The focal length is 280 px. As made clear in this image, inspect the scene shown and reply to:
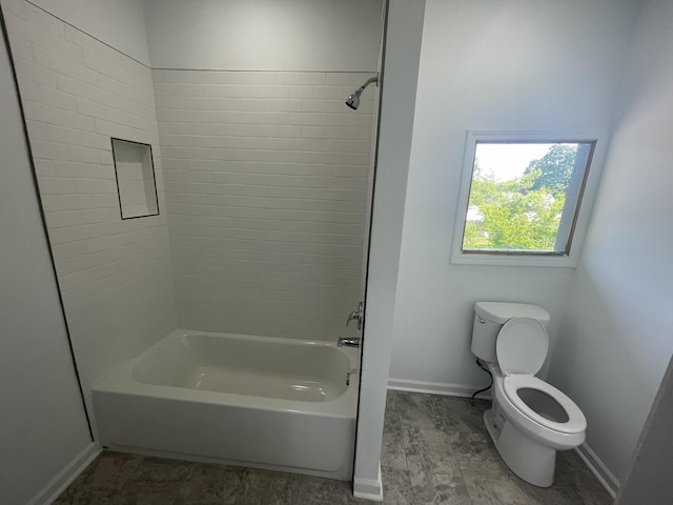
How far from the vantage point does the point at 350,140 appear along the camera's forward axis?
70.6 inches

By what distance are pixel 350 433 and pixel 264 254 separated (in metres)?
1.25

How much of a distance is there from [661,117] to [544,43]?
0.69 m

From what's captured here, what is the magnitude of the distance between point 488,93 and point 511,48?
246mm

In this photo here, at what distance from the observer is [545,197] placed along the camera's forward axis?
1777 mm

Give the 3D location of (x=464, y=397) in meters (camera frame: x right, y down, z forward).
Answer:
(0.97, 1.09, 2.08)

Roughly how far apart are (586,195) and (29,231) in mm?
2935

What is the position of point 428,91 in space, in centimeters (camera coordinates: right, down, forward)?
(55, -96, 163)

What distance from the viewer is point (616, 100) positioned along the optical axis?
5.09ft

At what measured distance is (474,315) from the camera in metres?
1.91

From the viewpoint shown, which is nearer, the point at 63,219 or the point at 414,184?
the point at 63,219

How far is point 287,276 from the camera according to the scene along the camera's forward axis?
203cm

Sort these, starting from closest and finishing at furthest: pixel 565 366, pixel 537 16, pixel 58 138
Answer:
1. pixel 58 138
2. pixel 537 16
3. pixel 565 366

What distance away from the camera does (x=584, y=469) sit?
1.56 m

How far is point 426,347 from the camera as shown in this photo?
2.04 meters

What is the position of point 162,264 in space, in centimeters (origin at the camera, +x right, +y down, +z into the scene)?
(-125, 9, 198)

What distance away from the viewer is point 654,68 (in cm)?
136

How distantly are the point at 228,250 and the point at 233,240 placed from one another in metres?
0.09

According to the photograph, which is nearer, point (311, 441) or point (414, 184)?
point (311, 441)

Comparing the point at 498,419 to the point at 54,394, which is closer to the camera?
the point at 54,394

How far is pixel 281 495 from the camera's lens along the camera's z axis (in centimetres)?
137

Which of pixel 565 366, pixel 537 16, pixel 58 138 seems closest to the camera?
pixel 58 138

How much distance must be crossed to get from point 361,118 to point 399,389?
1.99 meters
